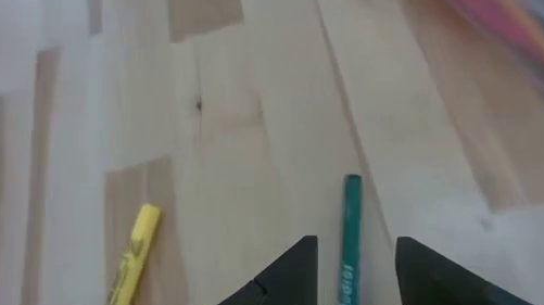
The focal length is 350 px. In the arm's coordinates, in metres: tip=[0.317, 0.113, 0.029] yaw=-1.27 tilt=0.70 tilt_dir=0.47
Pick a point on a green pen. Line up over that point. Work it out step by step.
Green pen: pixel (348, 276)
Going straight down, the gripper lands at: (364, 266)
Offset right in the image: about -0.008 m
Offset up in the image: about -0.004 m
Image right, in the arm's axes = (cos(yaw), sin(yaw)) = (cos(-1.27), sin(-1.27)) = (0.296, -0.955)
Image up, in the arm's axes = (-sin(yaw), cos(yaw)) = (0.955, 0.296)
Move = offset right * image right + offset up * image up = -0.008 * (0.296, -0.955) + (-0.004) * (0.955, 0.296) = (-0.006, 0.006) m
Target = tip + move = (0.317, 0.113) + (-0.006, 0.006) = (0.311, 0.119) m
Length of the move = sqrt((-0.006)^2 + 0.006^2) = 0.008 m
Lined up before moving (within 0.02 m)? 0.008 < 0.02, so yes
